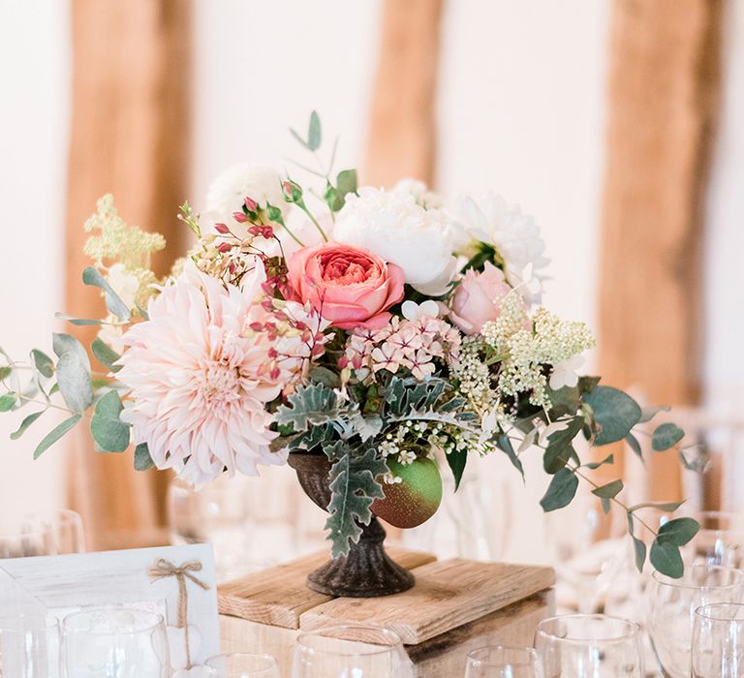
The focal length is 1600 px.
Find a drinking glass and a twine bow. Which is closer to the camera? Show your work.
Drinking glass: pixel (590, 647), depth ≈ 104.1 cm
Twine bow: pixel (183, 593), depth ≈ 117.0 cm
Comparison: 104.1 < 117.0
Answer: drinking glass
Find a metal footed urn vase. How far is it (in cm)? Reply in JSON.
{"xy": [360, 555], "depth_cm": 127.9}
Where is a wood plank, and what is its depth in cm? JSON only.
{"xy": [437, 599], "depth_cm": 125.2}
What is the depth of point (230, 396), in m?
1.136
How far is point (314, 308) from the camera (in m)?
1.157
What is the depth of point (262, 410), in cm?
115.0
